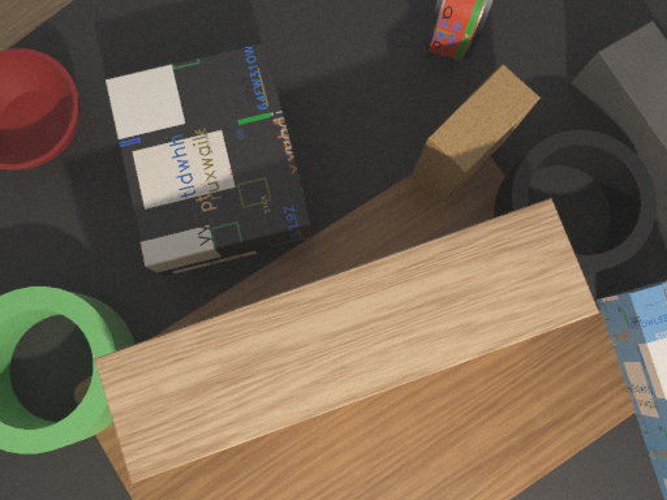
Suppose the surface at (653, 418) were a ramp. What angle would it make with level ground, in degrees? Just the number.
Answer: 90
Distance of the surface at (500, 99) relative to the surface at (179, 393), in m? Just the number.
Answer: 0.259
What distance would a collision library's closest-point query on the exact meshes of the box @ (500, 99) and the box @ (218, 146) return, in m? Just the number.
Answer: 0.082
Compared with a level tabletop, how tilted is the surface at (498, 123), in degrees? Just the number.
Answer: 0
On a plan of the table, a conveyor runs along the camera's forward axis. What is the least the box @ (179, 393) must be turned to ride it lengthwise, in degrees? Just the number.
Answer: 68
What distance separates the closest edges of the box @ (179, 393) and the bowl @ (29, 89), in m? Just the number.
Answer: 0.155
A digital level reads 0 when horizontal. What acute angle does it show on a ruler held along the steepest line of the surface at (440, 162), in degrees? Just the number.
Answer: 90
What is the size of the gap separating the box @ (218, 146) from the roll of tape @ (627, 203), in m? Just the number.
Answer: 0.135
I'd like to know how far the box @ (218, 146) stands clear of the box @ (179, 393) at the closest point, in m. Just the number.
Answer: 0.044
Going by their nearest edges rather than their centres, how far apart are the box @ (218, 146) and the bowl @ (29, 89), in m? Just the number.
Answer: 0.025
